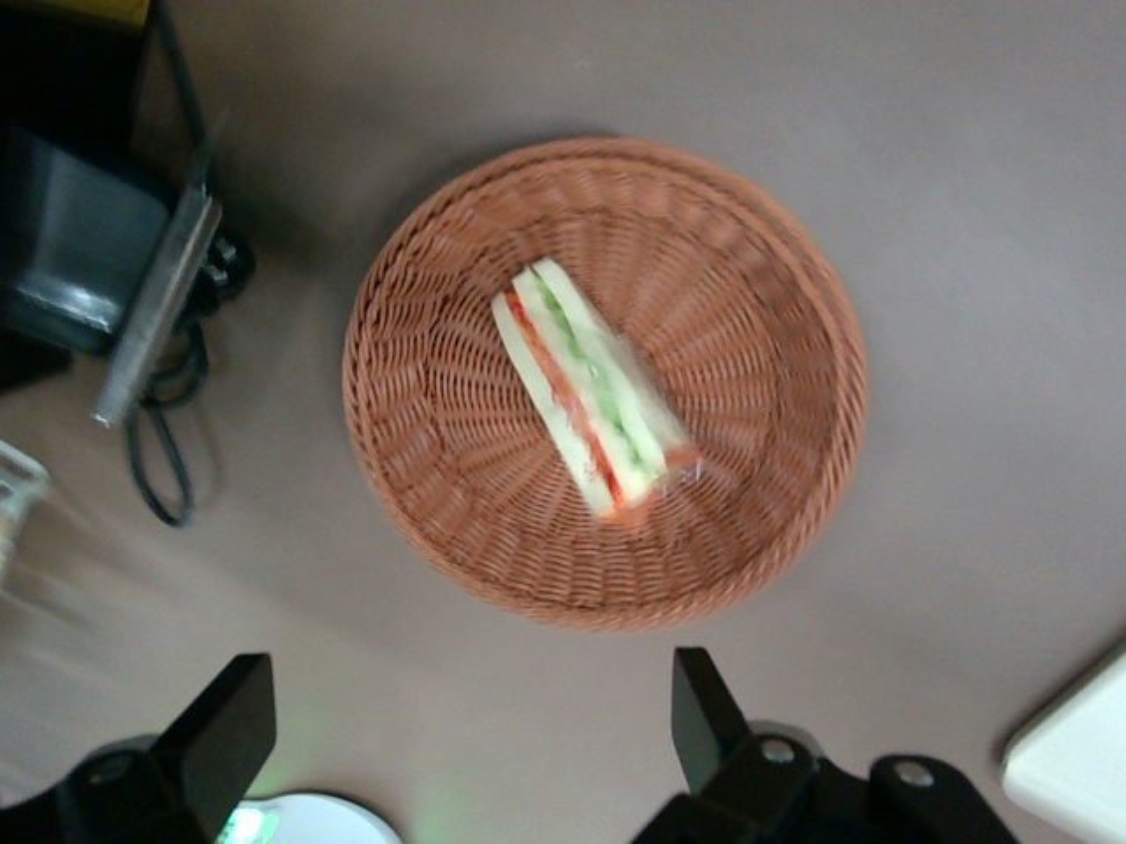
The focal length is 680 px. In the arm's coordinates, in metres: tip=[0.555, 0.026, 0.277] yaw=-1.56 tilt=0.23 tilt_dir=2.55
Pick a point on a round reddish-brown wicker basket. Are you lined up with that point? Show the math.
Round reddish-brown wicker basket: at (773, 510)
Spot straight below the gripper: (589, 408)
Error right in the picture ≈ 0.105 m
Error up in the picture ≈ -0.086 m
Picture right, in the arm's axes = (cos(yaw), sin(yaw)) = (cos(-1.56), sin(-1.56)) = (0.011, -1.000)
Picture up, in the arm's axes = (-sin(yaw), cos(yaw)) = (1.000, 0.011)
Move = error right * picture right + error up * picture up = 0.105 * (0.011, -1.000) + (-0.086) * (1.000, 0.011) = (-0.085, -0.106) m
Target = tip + move = (0.555, 0.026) + (-0.085, -0.106) = (0.470, -0.080) m
Length of the move = sqrt((-0.085)^2 + (-0.106)^2) = 0.136 m
Lined up (within 0.02 m)? 0.136 >= 0.02, so no
